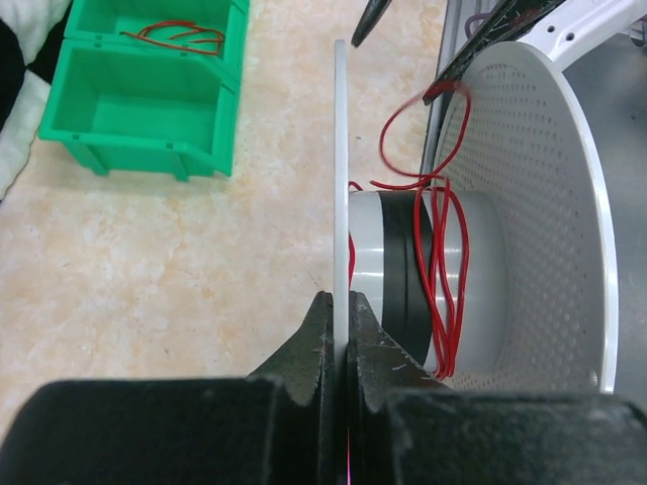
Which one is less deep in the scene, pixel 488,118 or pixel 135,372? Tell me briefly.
The nearer one is pixel 488,118.
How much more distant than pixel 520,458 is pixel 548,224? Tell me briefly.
I'd say 3.9 in.
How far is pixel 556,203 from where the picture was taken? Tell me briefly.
It's 5.0 in away.
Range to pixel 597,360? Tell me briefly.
That's 4.1 in.
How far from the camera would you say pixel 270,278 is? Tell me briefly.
Depth: 19.3 in.
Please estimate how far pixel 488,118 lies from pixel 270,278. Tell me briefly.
~13.9 in
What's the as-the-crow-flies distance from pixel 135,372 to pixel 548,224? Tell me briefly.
approx 17.0 in
